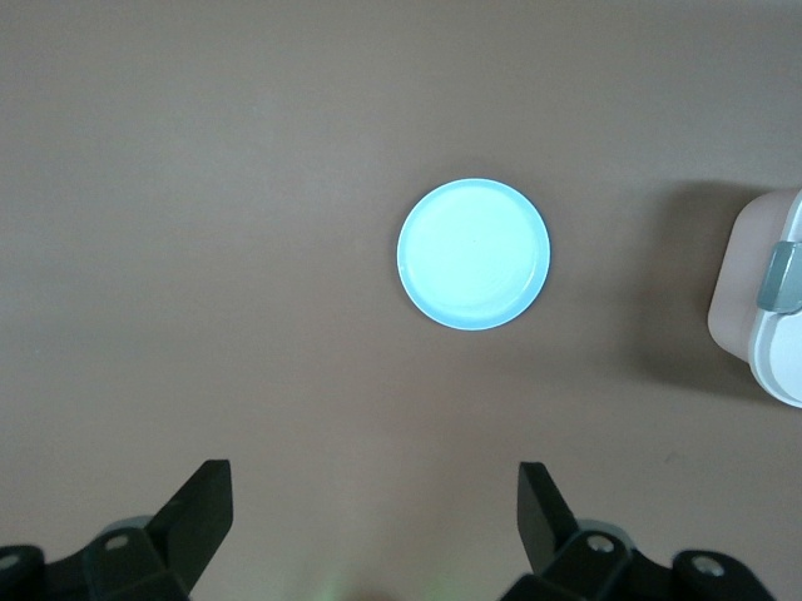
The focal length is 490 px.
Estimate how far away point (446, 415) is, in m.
0.651
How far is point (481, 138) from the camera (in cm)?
58.8
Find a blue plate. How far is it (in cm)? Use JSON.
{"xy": [474, 251], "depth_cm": 60.7}
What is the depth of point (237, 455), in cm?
68.4
